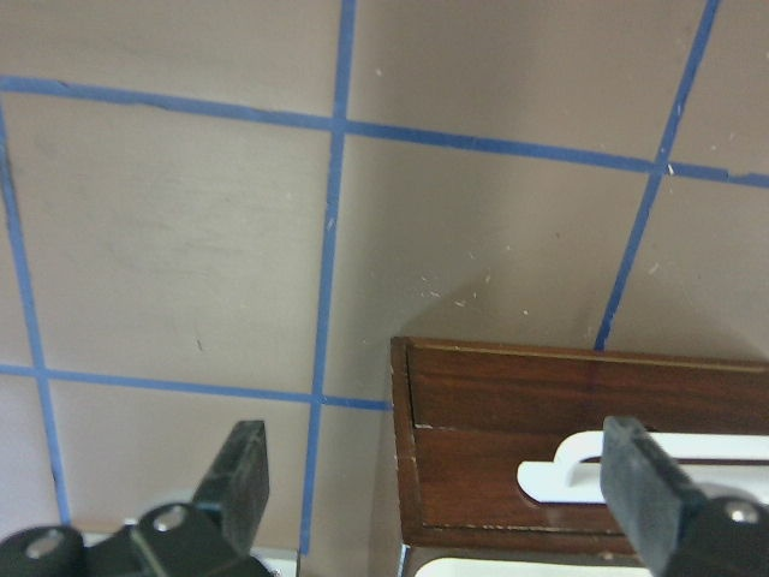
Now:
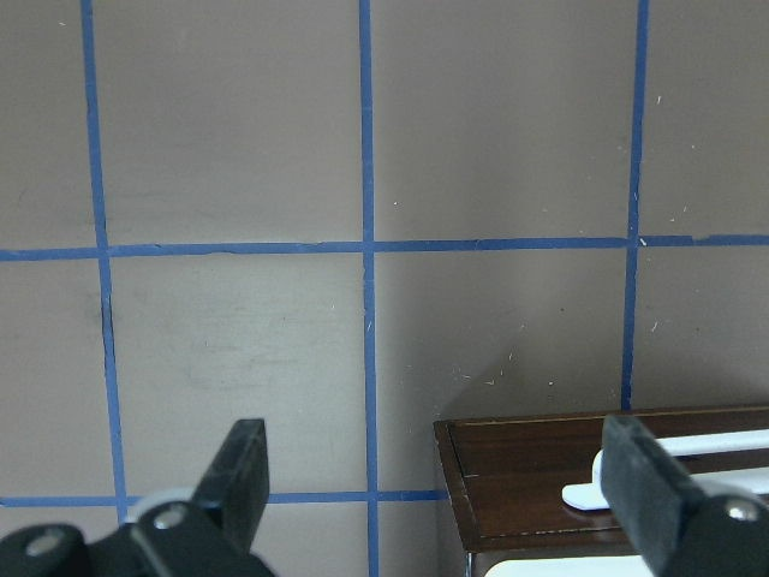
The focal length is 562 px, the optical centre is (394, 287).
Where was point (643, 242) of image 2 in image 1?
[671, 169]
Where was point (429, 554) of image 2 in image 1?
[367, 456]
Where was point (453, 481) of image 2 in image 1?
[402, 432]
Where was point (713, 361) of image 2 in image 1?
[706, 311]
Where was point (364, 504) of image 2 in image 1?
[307, 405]
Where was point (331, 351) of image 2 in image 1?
[281, 246]
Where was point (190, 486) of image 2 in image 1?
[114, 367]
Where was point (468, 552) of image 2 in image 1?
[404, 542]
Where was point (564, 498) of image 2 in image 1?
[519, 480]
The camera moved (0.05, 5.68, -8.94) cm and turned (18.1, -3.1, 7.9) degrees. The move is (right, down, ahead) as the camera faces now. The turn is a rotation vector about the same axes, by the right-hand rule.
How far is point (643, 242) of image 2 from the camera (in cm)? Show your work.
Match in image 1: (671, 169)
Lens distortion: small
Corrected for the turn = (671, 169) rotated by (-18.1, 3.1, -7.9) degrees = (695, 308)
Shift in y = 308 - 242 = 66 px
Pixels from centre = 308 - 287 = 21 px
Depth = (focal length * move down - pixels from centre * move ahead) / shift = (562 * 5.68 - 21 * (-8.94)) / 66 = (3192.16 - (-187.74)) / 66 = 3379.9 / 66 = 51.2 cm
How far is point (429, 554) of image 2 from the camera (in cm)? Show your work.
Match in image 1: (367, 456)
Lens distortion: small
Corrected for the turn = (367, 456) rotated by (-18.1, 3.1, -7.9) degrees = (437, 678)
Shift in y = 678 - 554 = 124 px
Pixels from centre = 678 - 287 = 391 px
Depth = (focal length * move down - pixels from centre * move ahead) / shift = (562 * 5.68 - 391 * (-8.94)) / 124 = (3192.16 - (-3495.54)) / 124 = 6687.7 / 124 = 53.9 cm
